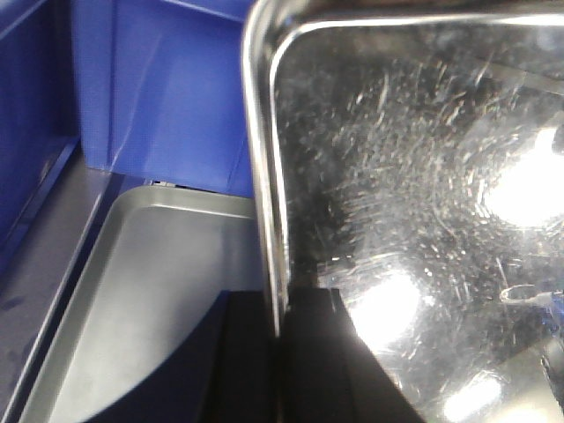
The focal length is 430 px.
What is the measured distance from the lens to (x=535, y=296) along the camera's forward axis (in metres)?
0.16

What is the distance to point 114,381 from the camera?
282 millimetres

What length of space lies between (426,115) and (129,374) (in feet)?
0.81

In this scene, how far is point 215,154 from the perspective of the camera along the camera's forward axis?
371 millimetres

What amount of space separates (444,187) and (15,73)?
26.5 cm

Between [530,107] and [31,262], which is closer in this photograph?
[530,107]

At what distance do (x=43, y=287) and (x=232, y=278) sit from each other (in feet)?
0.45

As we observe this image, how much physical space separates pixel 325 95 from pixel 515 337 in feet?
0.37

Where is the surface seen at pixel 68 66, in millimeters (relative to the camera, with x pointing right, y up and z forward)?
(-145, 92, 317)

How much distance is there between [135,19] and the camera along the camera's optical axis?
11.45 inches

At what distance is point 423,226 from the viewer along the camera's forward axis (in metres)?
0.15

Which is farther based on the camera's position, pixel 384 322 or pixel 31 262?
pixel 31 262

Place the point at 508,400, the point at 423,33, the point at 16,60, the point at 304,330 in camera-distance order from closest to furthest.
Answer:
the point at 304,330, the point at 423,33, the point at 508,400, the point at 16,60

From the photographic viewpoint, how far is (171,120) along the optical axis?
0.34m

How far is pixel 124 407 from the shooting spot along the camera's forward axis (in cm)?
6.4

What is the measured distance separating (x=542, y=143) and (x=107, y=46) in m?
0.27

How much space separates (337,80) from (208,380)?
94 mm

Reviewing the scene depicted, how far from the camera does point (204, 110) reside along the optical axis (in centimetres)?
34.0

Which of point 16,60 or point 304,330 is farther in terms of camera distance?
point 16,60

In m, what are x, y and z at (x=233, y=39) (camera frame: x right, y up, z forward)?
(-0.025, 0.106, 0.299)

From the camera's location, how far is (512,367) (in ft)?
0.53

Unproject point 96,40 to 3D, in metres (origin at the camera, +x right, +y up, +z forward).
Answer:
(-0.119, 0.106, 0.302)

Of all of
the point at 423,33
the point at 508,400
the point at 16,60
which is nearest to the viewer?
the point at 423,33
